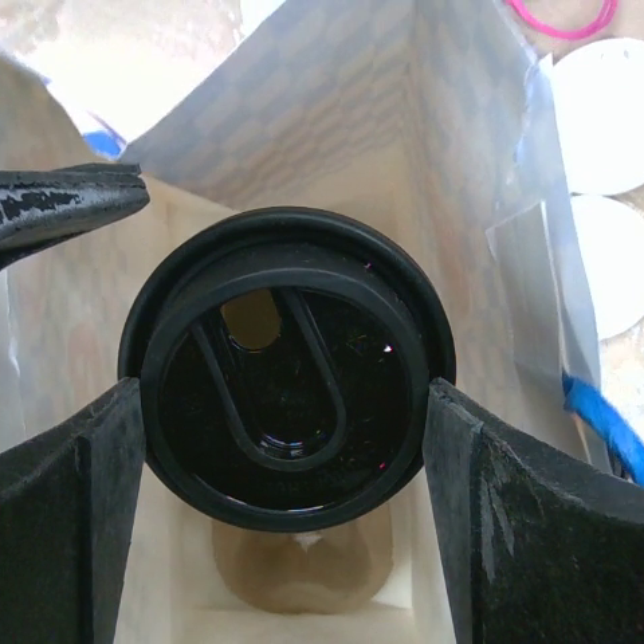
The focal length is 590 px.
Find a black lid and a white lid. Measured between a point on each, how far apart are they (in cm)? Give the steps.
Black lid: pixel (286, 352), depth ≈ 14.3 cm
White lid: pixel (621, 90), depth ≈ 33.5 cm
Difference in the image plane ≈ 24.2 cm
Depth difference = 33.5 − 14.3 = 19.2 cm
Straight-line distance = √(difference in the image plane² + depth difference²) = √(24.2² + 19.2²) = 30.9 cm
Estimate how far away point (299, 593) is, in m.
0.38
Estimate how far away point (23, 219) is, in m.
0.09
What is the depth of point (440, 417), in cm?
12.9
